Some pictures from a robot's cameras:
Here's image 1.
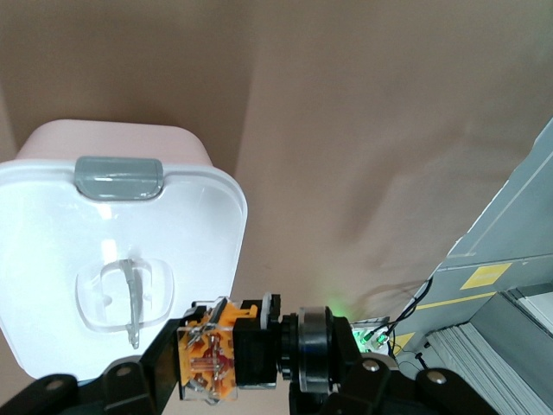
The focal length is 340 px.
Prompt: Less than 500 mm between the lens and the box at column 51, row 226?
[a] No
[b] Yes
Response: [b]

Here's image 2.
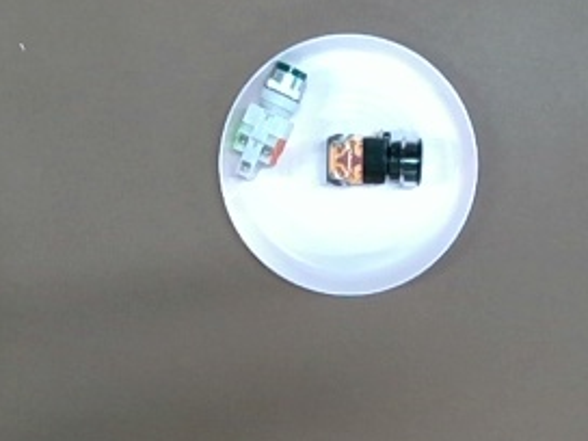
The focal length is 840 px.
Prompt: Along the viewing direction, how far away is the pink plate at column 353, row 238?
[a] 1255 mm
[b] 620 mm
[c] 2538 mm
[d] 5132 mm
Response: [b]

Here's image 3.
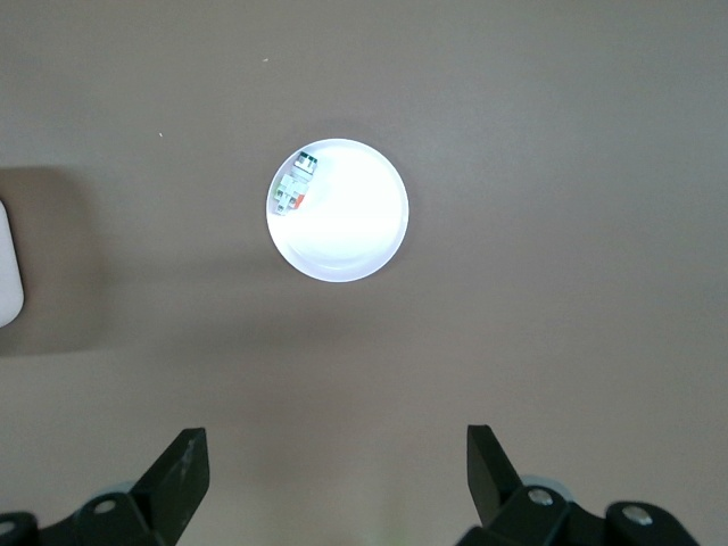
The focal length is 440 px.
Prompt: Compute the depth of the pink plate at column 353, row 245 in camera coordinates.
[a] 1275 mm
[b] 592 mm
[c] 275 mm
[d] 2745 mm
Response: [b]

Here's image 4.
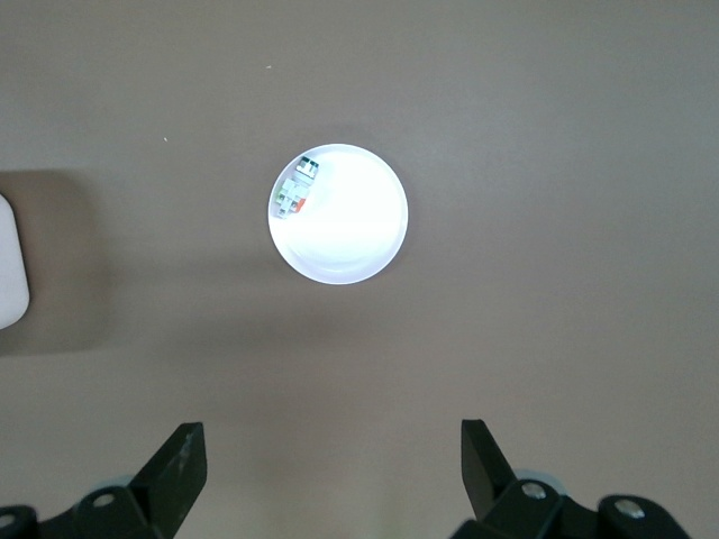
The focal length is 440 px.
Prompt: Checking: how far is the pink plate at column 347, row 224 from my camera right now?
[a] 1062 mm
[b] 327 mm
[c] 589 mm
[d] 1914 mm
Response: [c]

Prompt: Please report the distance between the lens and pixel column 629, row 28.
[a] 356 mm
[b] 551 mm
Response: [b]

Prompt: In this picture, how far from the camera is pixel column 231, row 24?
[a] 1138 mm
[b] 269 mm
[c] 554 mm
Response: [c]

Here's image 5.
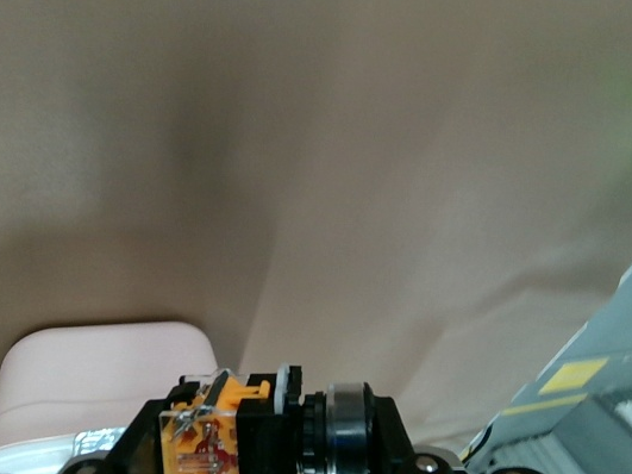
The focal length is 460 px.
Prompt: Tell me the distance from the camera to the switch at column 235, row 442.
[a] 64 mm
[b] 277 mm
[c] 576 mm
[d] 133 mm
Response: [d]

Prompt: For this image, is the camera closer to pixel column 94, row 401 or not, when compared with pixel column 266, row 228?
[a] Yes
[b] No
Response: [a]

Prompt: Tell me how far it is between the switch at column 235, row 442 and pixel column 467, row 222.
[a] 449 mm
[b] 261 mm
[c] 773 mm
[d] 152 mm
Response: [a]

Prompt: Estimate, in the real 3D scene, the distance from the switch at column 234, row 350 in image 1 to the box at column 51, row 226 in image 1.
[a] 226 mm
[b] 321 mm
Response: [a]

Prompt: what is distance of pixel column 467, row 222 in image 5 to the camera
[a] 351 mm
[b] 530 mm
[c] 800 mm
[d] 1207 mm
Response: [b]

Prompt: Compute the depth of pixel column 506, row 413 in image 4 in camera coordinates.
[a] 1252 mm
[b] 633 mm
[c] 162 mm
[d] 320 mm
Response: [b]

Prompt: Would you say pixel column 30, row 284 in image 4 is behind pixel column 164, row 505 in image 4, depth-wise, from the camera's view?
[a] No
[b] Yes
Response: [b]

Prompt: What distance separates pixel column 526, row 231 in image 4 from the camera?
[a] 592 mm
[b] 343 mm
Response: [a]

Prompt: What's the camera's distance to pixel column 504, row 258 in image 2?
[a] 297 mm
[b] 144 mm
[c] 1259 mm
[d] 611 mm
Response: [d]

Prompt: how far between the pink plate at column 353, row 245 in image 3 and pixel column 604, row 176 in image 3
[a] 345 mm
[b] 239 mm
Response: [a]

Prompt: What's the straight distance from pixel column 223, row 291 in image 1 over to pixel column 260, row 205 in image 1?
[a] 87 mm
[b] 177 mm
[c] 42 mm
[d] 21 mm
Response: [b]

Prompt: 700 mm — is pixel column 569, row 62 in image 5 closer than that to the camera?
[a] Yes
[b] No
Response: [a]

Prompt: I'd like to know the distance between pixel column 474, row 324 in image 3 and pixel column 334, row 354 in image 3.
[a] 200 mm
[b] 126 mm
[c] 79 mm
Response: [a]

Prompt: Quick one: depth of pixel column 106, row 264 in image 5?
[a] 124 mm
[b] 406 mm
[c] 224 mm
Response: [b]

